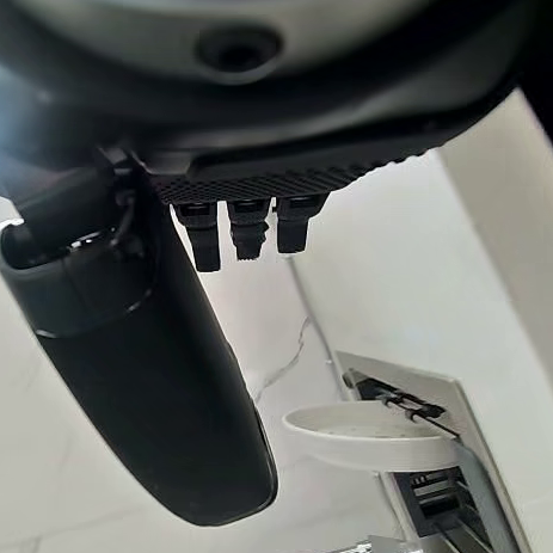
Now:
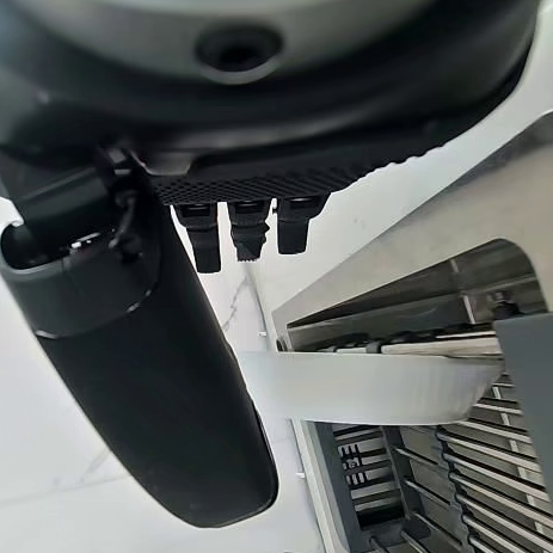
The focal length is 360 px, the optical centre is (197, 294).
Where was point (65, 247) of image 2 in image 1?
on the gripper
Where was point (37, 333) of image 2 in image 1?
on the gripper
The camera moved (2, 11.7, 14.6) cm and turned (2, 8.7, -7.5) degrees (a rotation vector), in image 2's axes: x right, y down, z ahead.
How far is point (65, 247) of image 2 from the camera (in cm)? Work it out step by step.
In image 1: it moves with the camera, so can't triangulate
Estimated depth ≈ 6.5 cm
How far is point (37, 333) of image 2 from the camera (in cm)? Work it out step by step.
In image 1: it moves with the camera, so can't triangulate
Estimated depth ≈ 6.8 cm
